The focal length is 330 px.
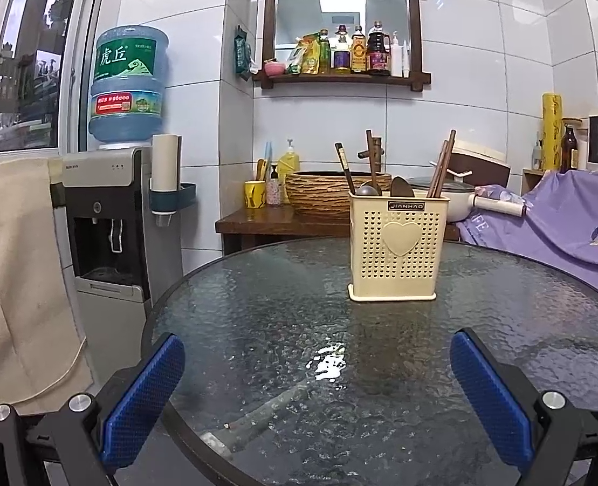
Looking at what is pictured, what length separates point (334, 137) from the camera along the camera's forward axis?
4.593ft

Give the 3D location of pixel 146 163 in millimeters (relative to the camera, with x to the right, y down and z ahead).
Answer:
(-452, -230, 884)

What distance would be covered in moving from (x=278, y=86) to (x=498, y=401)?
4.959 ft

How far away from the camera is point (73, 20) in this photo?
77.8 cm

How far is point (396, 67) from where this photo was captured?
1209 millimetres

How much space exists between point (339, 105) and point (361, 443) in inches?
54.20

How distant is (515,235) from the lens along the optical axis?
0.871 meters

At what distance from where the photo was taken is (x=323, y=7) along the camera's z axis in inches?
49.22

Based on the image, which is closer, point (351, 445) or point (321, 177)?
point (351, 445)

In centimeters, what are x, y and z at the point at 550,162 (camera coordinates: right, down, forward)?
(108.3, -34.9, 109.8)

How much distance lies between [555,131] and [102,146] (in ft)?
5.805

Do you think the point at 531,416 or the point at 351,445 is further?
the point at 351,445

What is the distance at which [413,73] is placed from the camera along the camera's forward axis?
1228 millimetres

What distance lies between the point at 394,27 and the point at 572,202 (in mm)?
1064

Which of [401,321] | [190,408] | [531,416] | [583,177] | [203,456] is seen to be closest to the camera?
[531,416]

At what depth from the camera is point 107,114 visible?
2.754ft

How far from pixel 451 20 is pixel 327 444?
1.672 m

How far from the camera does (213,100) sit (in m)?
1.036

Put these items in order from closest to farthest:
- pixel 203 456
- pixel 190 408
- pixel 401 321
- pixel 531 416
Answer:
pixel 531 416, pixel 203 456, pixel 190 408, pixel 401 321

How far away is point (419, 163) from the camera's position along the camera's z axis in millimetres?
1375

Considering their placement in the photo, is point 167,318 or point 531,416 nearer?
point 531,416

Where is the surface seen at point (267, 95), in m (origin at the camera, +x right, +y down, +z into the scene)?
(-0.151, -0.665, 1.392)

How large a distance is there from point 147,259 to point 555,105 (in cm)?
170.7
